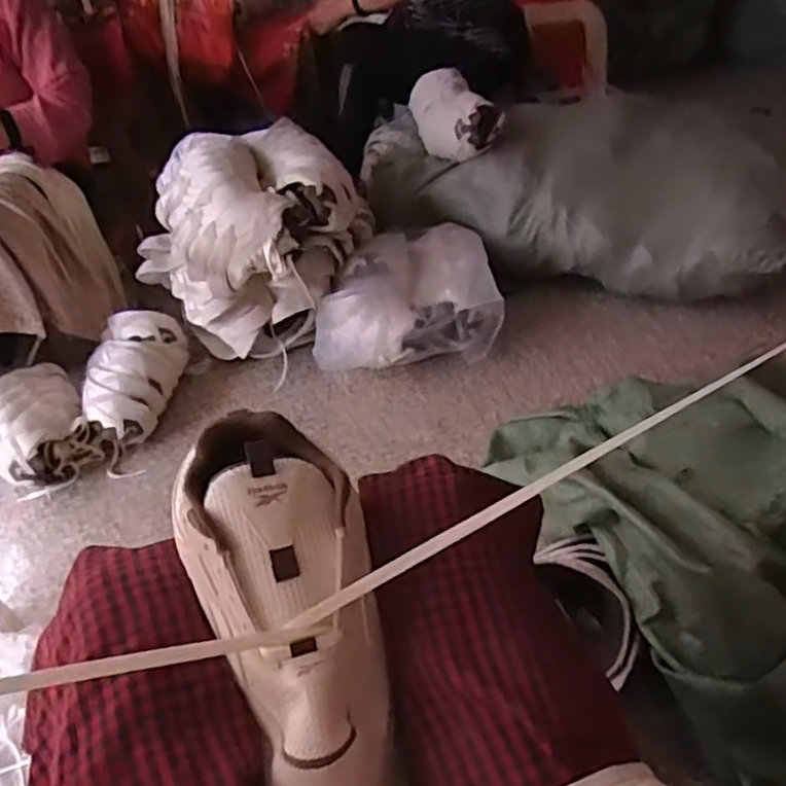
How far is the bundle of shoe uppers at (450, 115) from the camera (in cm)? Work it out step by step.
Endpoints: (414, 85), (486, 149)
Physical size ≈ 21.7 cm
Size in the image = √((486 - 414)² + (149 - 85)²) = 96 px
Focal length ≈ 680 px
Depth = focal length × physical size / size in the image = 680 × 21.7 / 96 = 153.7 cm
